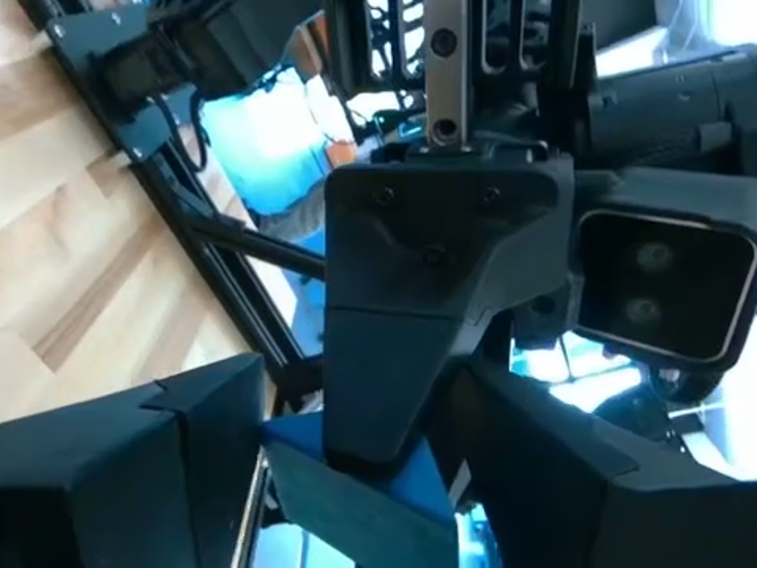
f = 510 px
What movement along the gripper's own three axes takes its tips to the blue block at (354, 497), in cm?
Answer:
That's 0.3cm to the left, 0.9cm down and 2.6cm back.
